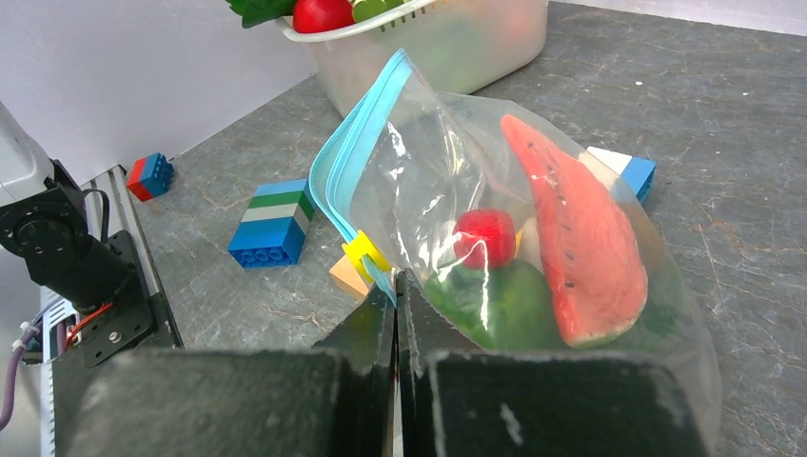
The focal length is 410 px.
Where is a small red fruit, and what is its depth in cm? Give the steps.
Position in the image: (484, 239)
Edge pixels: (485, 209), (485, 268)
Size in pixels = 268 − 209 = 59 px
Actual size ≈ 2.9 cm
Distance = focal length × actual size / size in pixels = 410 × 2.9 / 59 = 20.2 cm
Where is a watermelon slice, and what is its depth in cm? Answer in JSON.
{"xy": [581, 247], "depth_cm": 21.3}
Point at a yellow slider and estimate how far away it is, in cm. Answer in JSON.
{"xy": [364, 252], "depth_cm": 11.9}
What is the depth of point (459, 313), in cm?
17.2
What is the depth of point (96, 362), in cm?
38.9
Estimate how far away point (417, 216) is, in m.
0.186
